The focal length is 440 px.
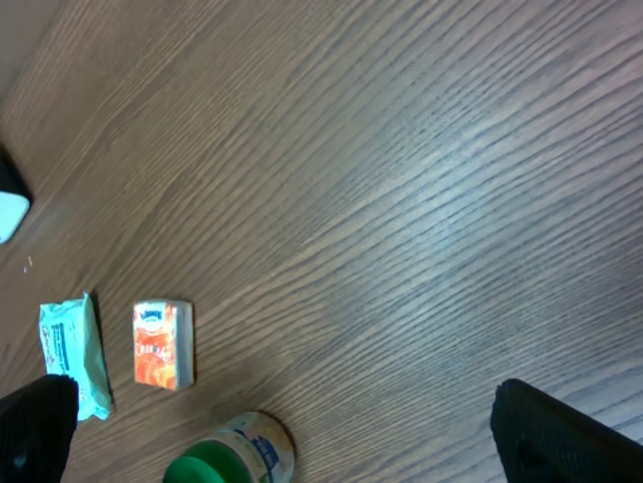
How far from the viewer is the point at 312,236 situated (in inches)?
13.31

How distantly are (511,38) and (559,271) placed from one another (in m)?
0.146

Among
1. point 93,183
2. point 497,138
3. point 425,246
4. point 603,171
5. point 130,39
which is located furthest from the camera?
point 93,183

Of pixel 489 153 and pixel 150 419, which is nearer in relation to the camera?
pixel 489 153

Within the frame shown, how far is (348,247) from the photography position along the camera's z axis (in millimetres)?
326

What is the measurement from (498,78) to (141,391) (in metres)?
0.412

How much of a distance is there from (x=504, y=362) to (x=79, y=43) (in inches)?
19.65

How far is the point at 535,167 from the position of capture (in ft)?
0.900

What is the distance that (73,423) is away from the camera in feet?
0.300

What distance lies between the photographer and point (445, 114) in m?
0.294

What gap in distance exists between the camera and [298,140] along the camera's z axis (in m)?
0.340

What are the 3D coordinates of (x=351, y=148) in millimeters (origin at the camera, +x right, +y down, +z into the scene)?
(21, -69, 322)

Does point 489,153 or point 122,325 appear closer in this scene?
point 489,153

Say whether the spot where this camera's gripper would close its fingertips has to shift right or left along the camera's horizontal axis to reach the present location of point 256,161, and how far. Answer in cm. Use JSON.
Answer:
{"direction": "left", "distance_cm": 4.6}

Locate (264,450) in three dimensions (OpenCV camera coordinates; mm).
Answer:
(-43, 155, 321)

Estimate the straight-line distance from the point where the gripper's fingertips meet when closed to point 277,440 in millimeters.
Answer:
274

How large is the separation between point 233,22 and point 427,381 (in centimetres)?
32.3

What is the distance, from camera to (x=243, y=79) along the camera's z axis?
0.359 m

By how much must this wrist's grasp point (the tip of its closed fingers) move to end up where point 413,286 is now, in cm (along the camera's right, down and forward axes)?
(7.1, -0.3, 21.3)

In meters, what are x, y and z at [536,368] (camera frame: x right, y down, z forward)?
(0.132, 0.078, 0.278)

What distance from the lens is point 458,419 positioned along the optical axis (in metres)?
0.298

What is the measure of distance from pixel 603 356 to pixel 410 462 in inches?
5.64

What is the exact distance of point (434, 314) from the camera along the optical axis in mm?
302

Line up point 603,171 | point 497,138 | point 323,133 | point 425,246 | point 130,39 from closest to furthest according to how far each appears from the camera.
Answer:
1. point 603,171
2. point 497,138
3. point 425,246
4. point 323,133
5. point 130,39

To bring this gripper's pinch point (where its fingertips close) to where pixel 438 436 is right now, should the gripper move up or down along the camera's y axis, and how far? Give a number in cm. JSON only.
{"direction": "down", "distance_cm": 9.9}

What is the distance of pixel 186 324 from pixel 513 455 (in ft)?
1.091

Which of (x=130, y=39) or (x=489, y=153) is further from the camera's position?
(x=130, y=39)
